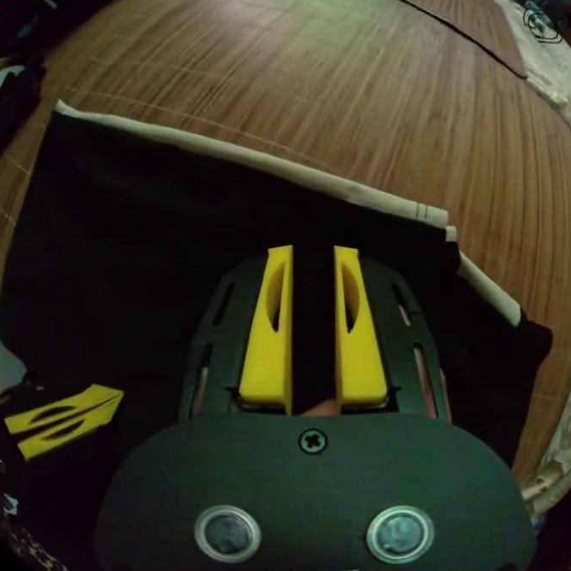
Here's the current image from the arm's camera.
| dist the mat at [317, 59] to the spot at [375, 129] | 11.3 centimetres |
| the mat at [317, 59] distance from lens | 18.5 centimetres |
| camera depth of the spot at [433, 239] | 13.6 centimetres |
